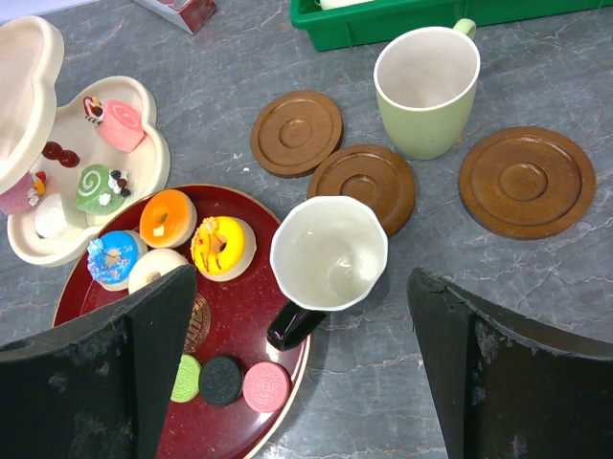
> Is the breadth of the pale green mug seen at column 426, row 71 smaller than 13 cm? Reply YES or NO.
YES
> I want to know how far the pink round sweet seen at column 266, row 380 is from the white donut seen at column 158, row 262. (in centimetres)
Approx. 16.6 cm
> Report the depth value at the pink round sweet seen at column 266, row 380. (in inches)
Approx. 13.6 in
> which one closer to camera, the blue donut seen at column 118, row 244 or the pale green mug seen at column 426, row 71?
The pale green mug
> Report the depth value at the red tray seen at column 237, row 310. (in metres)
Approx. 0.383 m
